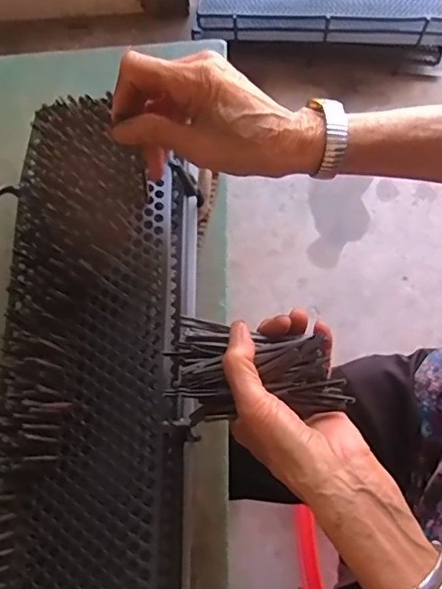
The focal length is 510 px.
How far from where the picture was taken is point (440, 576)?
29.3cm

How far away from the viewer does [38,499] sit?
0.378m

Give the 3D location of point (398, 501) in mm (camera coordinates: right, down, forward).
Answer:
(107, 125, 304)

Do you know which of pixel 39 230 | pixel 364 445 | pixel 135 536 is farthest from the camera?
pixel 39 230

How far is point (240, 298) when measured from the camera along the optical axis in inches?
46.42

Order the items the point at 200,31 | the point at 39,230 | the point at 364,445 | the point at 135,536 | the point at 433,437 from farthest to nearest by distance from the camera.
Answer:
the point at 200,31
the point at 433,437
the point at 39,230
the point at 135,536
the point at 364,445

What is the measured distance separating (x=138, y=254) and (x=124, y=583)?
9.68 inches

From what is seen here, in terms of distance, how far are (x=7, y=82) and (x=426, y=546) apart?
65.3cm

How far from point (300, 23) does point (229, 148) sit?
110.5cm

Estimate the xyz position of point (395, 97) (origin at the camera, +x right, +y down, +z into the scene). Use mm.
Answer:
(519, -586, 1518)

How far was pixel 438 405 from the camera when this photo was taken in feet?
1.547

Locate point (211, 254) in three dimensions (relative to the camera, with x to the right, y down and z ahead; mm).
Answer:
(-10, -42, 532)

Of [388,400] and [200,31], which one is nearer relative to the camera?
[388,400]

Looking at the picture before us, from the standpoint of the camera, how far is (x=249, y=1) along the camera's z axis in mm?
1288

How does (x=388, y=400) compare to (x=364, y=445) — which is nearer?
(x=364, y=445)

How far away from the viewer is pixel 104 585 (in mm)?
350

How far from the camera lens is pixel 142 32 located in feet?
5.167

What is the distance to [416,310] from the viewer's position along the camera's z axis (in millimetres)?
1140

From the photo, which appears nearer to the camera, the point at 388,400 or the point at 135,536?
the point at 135,536

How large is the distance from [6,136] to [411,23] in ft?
3.524

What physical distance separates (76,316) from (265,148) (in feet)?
0.666

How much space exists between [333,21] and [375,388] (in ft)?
3.557

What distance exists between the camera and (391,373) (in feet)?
1.640
